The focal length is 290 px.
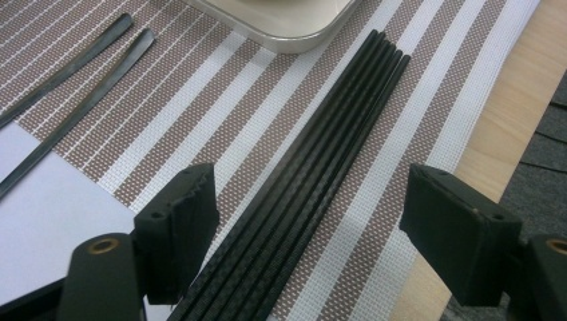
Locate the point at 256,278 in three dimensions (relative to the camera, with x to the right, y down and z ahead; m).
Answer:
(-0.012, 0.052, 0.128)

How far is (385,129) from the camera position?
0.159 meters

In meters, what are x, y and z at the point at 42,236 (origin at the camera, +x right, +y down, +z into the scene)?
(-0.115, 0.036, 0.137)

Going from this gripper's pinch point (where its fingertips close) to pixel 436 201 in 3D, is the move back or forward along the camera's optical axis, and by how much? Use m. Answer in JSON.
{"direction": "back", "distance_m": 0.032}

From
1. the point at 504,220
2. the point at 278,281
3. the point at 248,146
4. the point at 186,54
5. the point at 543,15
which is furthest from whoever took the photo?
the point at 543,15

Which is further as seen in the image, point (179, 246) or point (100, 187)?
point (100, 187)

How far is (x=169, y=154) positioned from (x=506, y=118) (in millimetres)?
204

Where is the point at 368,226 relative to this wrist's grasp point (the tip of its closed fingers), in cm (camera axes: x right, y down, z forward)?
(3.2, 2.5, 2.8)

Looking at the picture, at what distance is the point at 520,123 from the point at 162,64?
22.4 cm

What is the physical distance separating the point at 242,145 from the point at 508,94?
0.575 feet

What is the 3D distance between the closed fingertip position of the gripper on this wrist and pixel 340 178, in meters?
0.039

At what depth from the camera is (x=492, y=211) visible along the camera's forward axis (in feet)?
0.219

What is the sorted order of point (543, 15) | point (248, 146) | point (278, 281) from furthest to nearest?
point (543, 15) → point (248, 146) → point (278, 281)

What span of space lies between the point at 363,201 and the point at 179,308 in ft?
0.316

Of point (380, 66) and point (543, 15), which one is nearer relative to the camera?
point (380, 66)

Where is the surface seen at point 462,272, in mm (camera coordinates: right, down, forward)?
(44, 27, 70)

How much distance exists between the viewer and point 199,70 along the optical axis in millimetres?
172

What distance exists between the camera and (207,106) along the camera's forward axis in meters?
0.163

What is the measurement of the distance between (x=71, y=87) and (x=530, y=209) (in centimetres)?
101.0

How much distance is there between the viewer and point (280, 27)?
0.179m

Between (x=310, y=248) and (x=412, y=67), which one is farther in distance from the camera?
(x=412, y=67)

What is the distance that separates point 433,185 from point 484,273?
0.025 meters

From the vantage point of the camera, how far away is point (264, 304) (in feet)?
0.413

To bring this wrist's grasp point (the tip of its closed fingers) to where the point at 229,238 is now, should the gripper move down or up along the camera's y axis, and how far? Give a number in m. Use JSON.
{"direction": "down", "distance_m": 0.029}

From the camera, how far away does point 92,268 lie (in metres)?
0.056

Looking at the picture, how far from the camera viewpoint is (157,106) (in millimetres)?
163

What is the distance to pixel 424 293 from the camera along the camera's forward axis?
0.147 metres
